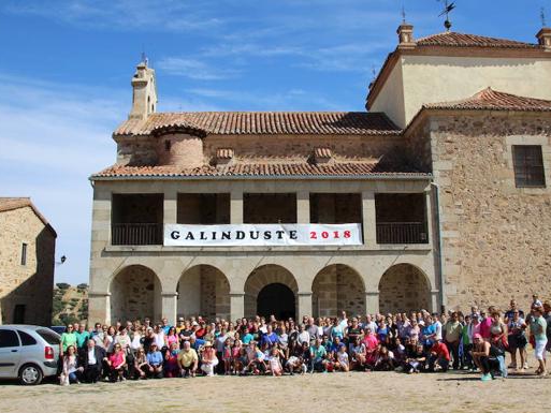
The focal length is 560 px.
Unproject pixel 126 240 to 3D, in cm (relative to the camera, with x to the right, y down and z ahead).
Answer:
(-478, 110, 1792)

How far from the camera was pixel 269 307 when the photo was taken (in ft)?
58.4

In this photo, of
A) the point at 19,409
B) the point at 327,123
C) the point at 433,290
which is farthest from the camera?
the point at 327,123

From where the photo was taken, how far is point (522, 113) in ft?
56.0

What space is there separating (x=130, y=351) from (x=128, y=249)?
17.1 ft

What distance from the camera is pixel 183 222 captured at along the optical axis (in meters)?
18.2

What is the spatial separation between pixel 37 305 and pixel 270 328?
44.5ft

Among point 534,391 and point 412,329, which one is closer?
point 534,391

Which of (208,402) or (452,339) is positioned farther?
(452,339)

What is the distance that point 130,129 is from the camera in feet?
64.1

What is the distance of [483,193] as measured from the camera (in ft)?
54.9

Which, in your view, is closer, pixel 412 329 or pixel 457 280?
pixel 412 329

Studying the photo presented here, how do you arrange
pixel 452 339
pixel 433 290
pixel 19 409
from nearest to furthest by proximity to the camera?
1. pixel 19 409
2. pixel 452 339
3. pixel 433 290

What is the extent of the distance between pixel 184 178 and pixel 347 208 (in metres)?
5.69

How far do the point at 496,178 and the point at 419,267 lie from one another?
368 centimetres

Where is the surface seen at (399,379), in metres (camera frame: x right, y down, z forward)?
(2.28, 3.20, 10.34)

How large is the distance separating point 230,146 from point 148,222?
3835 millimetres

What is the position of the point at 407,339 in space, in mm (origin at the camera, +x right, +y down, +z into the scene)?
(2778, 2801, 11766)

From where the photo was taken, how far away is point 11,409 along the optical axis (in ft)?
25.0

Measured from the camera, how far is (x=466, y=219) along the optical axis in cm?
1653

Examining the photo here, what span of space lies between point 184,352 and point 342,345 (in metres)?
3.29

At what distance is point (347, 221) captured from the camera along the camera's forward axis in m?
18.8

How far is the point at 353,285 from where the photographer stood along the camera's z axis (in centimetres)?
1784
